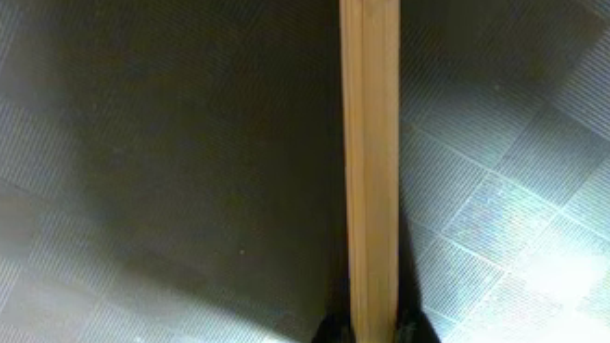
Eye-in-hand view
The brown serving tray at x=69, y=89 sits 82 millimeters from the camera.
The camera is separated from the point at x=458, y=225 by 86 millimeters.
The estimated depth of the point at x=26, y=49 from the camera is 80 millimeters.
